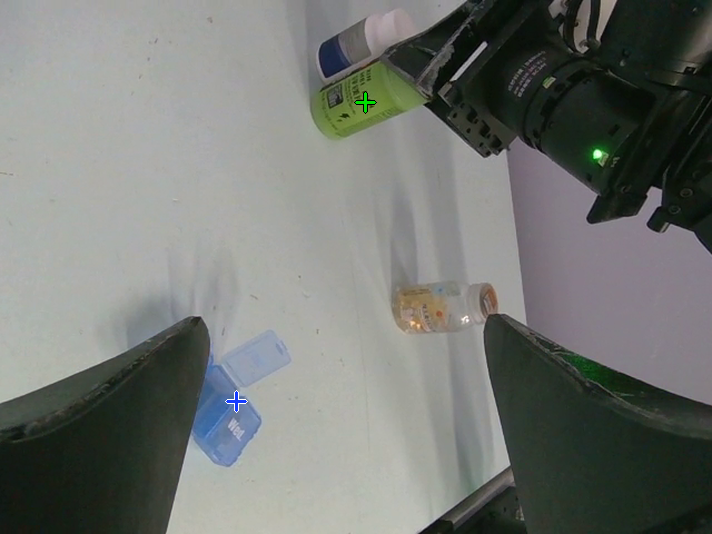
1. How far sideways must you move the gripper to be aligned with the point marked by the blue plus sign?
Left: 7.2cm
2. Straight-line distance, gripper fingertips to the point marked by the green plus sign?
28.2cm
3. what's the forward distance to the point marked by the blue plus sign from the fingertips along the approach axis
5.2cm
